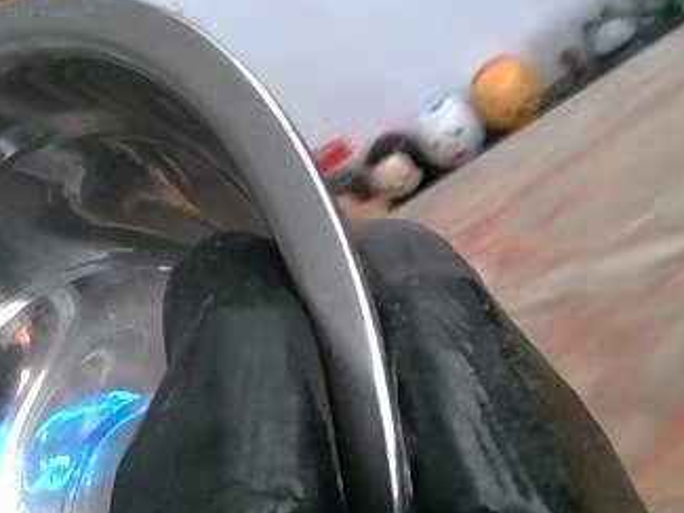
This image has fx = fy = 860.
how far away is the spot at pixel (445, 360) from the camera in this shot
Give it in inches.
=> Roughly 2.5 in.
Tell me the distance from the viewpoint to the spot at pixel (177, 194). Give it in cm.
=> Close to 12.5 cm.
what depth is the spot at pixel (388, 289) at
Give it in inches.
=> Somewhere near 2.8 in.
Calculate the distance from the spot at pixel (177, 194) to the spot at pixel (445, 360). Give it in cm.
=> approx 7.1 cm
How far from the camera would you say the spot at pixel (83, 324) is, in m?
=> 0.146 m.
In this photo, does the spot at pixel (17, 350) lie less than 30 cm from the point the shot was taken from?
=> yes
